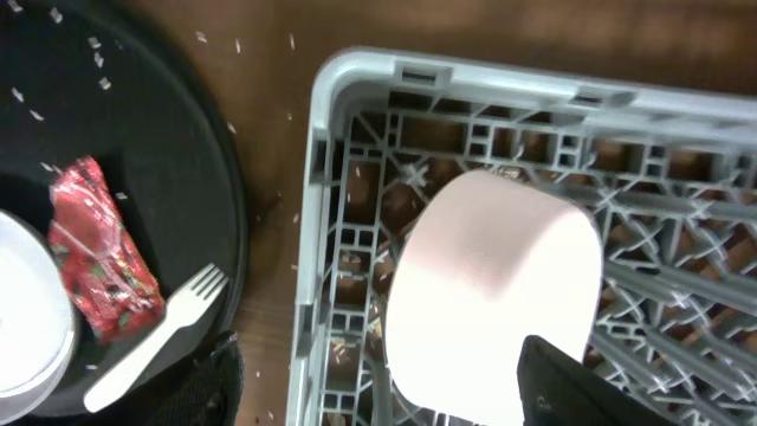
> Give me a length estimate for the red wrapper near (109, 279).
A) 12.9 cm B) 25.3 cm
A
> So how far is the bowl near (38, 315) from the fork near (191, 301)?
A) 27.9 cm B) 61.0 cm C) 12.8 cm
C
